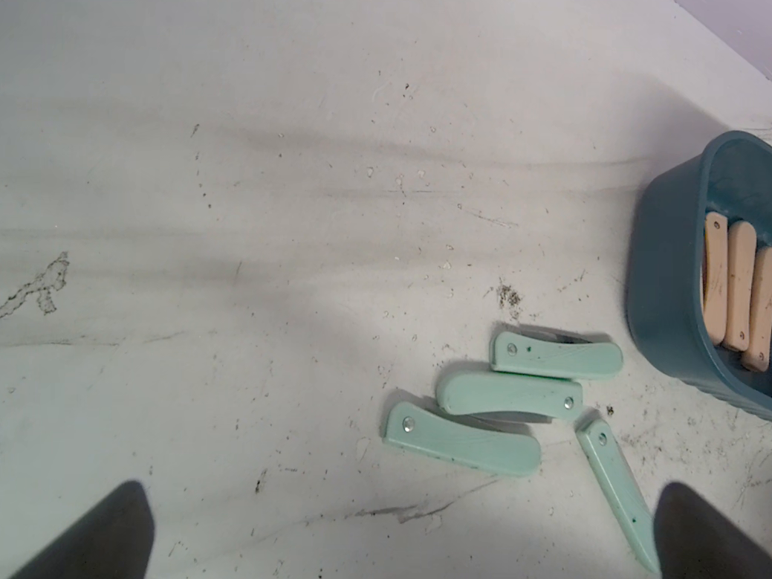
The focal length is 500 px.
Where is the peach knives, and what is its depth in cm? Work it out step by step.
Pixel: (737, 291)
Edges: (737, 350), (743, 221)
Size in pixels = sqrt((743 - 737)^2 + (350 - 221)^2) = 129 px
Actual size: about 9.7 cm
Distance = focal length * actual size / size in pixels = 500 * 9.7 / 129 = 37.6 cm
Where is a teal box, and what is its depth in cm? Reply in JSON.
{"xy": [658, 291], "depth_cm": 31.7}
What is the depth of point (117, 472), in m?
0.217
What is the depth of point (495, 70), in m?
0.350
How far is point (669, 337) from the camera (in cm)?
30.6
